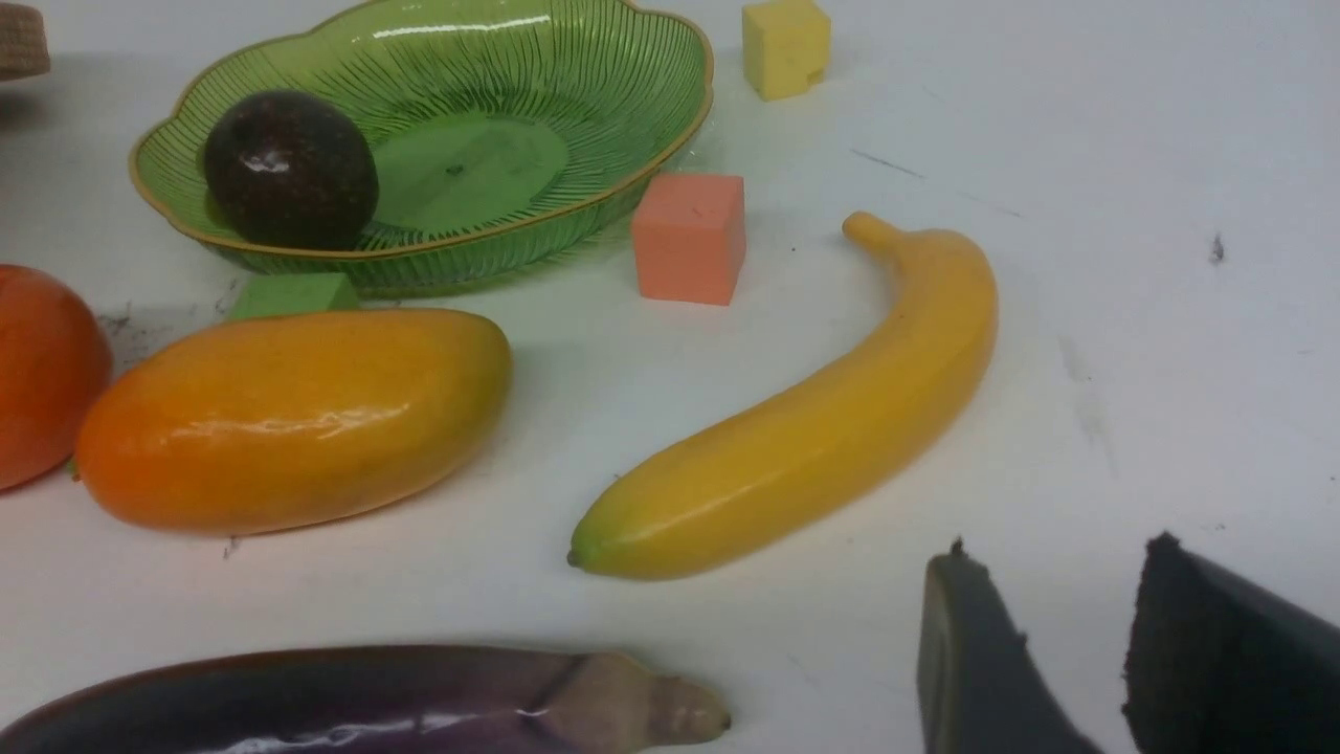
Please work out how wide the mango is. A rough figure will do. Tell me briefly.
The mango measures 6 cm across.
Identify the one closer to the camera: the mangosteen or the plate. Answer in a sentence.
Comparing the mangosteen with the plate, the nearer to the camera is the mangosteen.
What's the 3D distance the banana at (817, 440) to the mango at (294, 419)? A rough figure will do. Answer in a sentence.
In the real scene, the banana and the mango are separated by 14 cm, point to point.
